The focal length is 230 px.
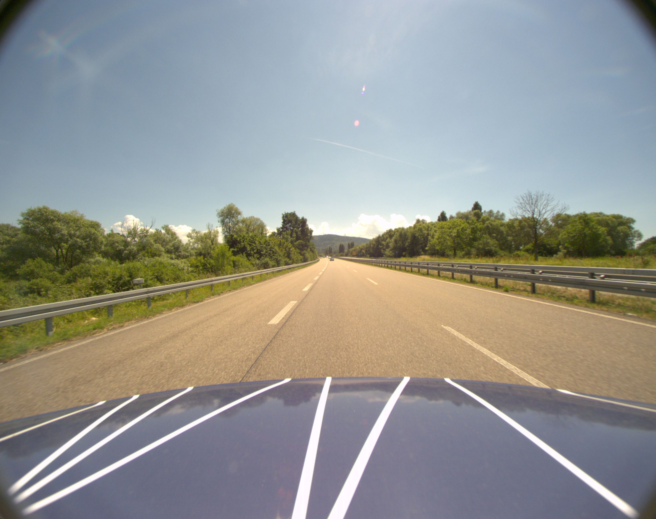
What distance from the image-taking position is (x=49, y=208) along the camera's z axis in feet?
124

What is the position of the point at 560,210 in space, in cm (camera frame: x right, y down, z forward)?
(2834, -626, 2824)

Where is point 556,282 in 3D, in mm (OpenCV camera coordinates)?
(7454, 684, 7543)

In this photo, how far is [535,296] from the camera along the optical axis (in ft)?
26.4

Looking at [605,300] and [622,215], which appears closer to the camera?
[605,300]

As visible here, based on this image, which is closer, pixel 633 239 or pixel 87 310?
pixel 87 310

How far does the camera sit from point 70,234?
125 feet

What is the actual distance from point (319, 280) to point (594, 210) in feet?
344

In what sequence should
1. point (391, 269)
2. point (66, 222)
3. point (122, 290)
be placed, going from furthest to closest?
1. point (66, 222)
2. point (391, 269)
3. point (122, 290)

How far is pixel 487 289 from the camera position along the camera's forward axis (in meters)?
10.0

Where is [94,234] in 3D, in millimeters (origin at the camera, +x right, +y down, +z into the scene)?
(-40190, -4724, 39498)

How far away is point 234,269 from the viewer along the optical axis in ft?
72.2

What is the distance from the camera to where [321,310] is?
24.3ft

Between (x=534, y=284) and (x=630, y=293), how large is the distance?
8.78 ft

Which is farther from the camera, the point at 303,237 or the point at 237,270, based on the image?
the point at 303,237

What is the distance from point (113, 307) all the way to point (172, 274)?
7365 millimetres

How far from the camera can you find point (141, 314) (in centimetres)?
756

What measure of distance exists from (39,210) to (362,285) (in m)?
56.0

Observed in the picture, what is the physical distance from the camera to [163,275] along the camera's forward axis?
1230 cm

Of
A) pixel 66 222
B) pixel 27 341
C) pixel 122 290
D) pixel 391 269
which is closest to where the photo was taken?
pixel 27 341

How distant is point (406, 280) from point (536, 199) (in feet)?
96.9

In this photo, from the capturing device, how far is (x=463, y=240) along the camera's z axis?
49.5 meters

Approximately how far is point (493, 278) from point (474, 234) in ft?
142
